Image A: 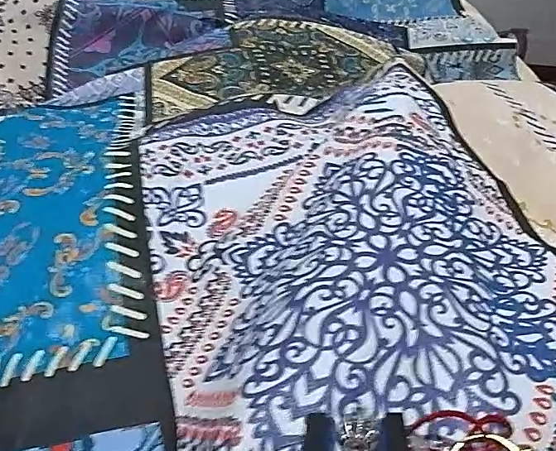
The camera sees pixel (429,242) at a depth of 6.6 in.
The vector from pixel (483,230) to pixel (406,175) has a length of 1.5 in.
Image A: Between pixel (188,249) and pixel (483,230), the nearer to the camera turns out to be pixel (483,230).
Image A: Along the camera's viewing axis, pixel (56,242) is 8.5 in out.
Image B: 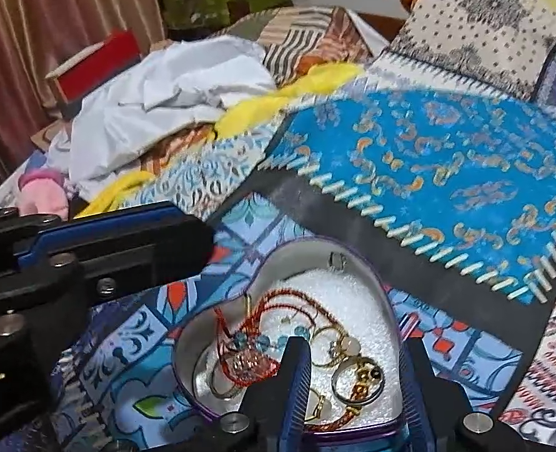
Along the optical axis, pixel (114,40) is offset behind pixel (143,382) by 31.4 in.
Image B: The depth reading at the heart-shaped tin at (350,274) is 7.3 in.
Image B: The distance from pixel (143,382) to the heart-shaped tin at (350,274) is 4.8 in.
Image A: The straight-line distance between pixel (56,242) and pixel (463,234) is 6.8 in.
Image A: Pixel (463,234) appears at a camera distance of 7.0 in.
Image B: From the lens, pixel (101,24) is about 56.1 in away.
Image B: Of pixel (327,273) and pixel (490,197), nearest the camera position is pixel (327,273).
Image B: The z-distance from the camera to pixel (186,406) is 6.7 in.
